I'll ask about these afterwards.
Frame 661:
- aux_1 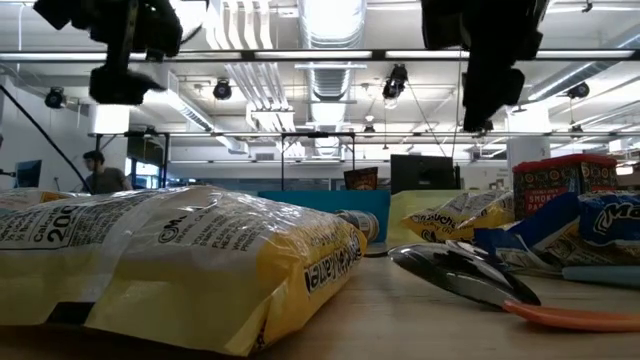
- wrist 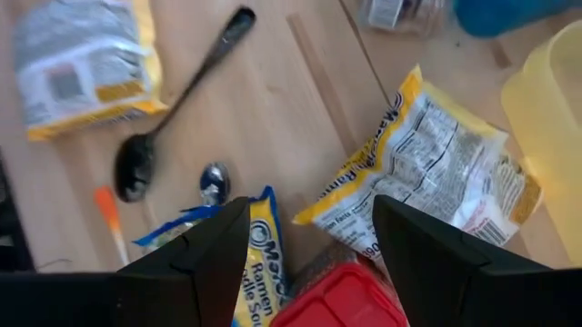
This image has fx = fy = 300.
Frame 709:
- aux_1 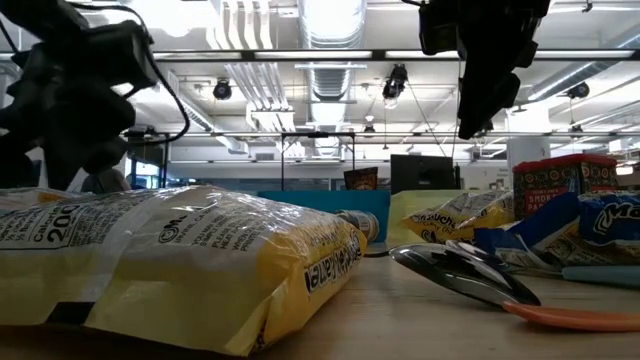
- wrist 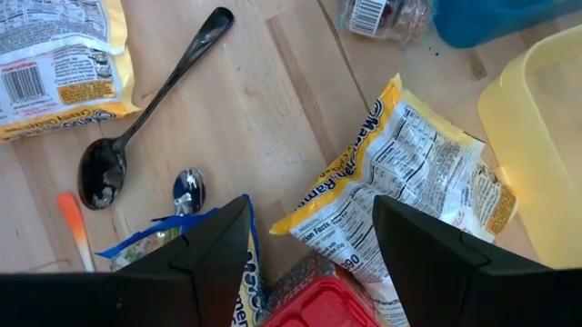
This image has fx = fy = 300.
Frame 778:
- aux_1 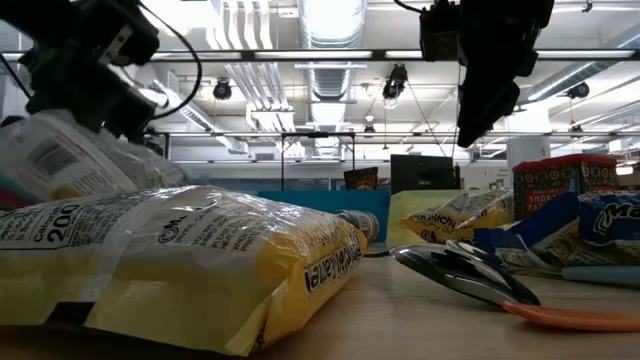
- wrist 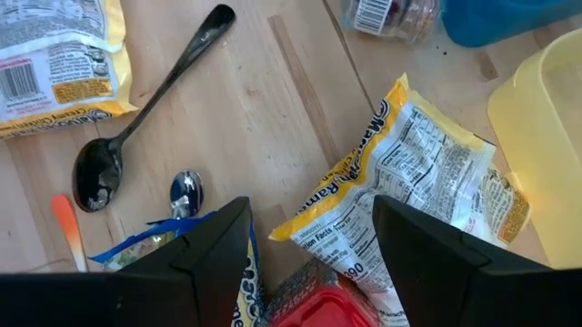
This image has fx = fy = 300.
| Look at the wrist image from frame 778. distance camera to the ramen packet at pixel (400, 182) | 15.7 cm |
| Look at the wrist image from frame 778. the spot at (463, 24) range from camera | 18.3 cm |
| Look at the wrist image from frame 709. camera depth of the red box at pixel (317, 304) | 14.5 cm |
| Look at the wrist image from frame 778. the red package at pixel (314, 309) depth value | 13.7 cm |
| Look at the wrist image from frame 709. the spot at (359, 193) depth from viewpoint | 17.9 cm |
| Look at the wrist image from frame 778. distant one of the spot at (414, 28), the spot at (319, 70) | the spot at (319, 70) |
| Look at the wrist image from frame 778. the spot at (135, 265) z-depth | 6.1 cm |
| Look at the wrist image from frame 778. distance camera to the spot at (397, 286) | 9.5 cm |
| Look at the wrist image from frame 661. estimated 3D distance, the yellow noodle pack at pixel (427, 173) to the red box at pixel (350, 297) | 8.1 cm |
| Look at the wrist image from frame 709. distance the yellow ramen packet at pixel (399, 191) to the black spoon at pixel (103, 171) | 22.5 cm |
